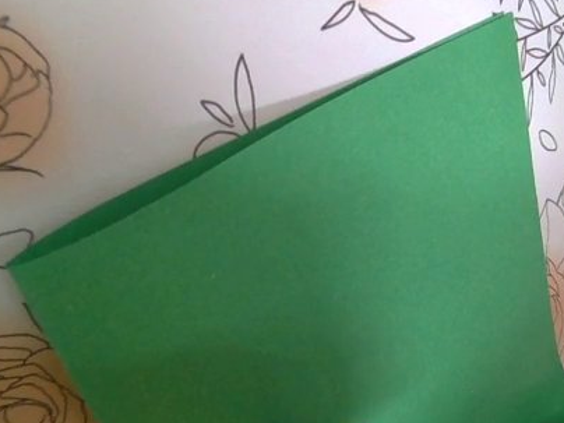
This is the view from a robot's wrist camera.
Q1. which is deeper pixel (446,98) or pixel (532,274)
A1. Pixel (532,274)

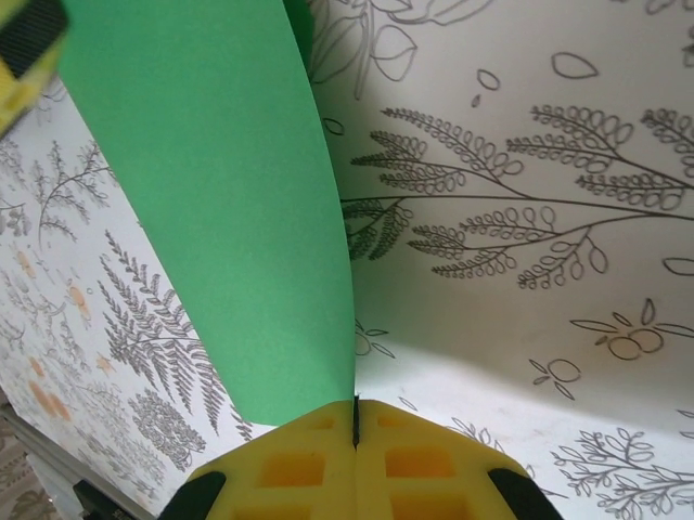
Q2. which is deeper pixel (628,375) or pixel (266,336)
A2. Pixel (266,336)

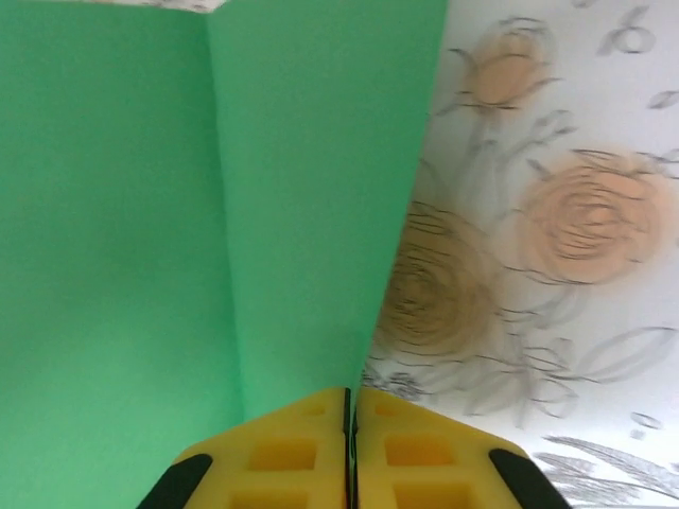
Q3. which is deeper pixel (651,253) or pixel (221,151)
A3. Pixel (221,151)

